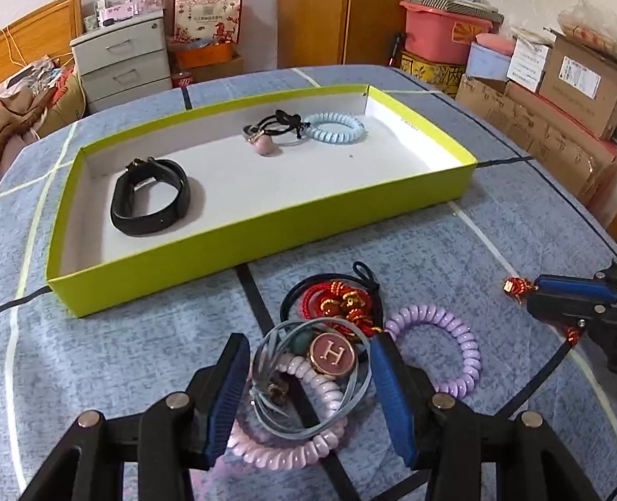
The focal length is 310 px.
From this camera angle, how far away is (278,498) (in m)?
0.091

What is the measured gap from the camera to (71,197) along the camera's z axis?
0.168 m

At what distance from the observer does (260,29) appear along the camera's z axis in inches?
56.42

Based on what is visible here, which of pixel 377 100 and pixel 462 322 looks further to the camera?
pixel 377 100

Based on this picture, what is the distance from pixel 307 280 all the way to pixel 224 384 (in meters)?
0.082

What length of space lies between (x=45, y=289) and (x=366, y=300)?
19.4cm

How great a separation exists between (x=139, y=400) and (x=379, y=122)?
29.6cm

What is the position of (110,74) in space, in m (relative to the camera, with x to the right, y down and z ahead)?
(-0.800, -0.721, 0.931)

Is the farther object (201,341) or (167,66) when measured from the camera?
(167,66)

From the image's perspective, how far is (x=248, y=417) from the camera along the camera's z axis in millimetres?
115

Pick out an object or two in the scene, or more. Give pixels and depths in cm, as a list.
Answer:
- pink bin (440, 33): 78.9 cm

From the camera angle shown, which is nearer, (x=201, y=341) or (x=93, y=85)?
(x=201, y=341)

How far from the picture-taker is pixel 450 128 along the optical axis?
0.298 metres

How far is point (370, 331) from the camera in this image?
0.443 ft

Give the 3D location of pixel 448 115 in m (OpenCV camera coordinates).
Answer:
(0.166, -0.162, 0.322)

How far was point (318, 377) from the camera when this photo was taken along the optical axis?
121mm

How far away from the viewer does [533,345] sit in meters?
0.137
